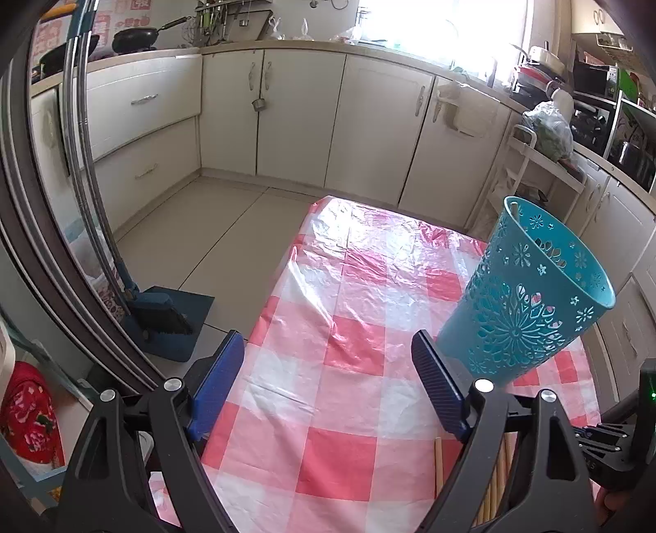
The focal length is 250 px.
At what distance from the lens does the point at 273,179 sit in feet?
4.050

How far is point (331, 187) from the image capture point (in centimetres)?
119.5

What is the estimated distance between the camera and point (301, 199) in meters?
1.230

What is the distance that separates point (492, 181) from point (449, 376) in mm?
1177

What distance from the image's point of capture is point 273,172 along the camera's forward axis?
1.206 m

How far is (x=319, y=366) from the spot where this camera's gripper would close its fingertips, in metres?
0.089

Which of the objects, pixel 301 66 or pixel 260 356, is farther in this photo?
pixel 301 66

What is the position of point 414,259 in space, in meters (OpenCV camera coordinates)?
(0.121, -0.010, 0.331)

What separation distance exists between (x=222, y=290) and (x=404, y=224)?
62.1cm

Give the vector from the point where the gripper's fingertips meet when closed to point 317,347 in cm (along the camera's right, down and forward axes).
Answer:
(-0.7, 3.7, 8.7)

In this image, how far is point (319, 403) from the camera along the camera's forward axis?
0.180 metres

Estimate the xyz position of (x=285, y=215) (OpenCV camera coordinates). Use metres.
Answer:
(-0.186, -0.229, 1.118)

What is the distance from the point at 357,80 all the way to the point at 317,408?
1.092 metres

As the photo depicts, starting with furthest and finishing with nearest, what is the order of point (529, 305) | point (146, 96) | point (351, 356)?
point (146, 96)
point (351, 356)
point (529, 305)

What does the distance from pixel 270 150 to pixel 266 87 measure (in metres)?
0.324

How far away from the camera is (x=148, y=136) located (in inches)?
30.27

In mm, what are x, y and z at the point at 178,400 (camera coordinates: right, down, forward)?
(-48, 43, 63)

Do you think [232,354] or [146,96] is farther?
[146,96]

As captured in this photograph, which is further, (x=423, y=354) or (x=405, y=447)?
(x=405, y=447)

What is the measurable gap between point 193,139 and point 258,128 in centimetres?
38.3

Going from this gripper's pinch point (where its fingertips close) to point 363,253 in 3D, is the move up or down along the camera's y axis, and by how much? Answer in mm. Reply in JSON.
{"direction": "up", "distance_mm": 51}

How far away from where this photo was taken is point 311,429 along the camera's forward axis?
163mm

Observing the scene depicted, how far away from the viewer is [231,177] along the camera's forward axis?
4.162 ft

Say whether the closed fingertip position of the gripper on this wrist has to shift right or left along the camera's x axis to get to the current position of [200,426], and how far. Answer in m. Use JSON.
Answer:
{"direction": "left", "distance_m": 0.040}

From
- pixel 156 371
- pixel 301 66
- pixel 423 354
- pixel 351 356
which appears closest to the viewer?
pixel 423 354

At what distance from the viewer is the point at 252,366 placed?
19.2 centimetres

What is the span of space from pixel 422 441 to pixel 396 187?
1.103 metres
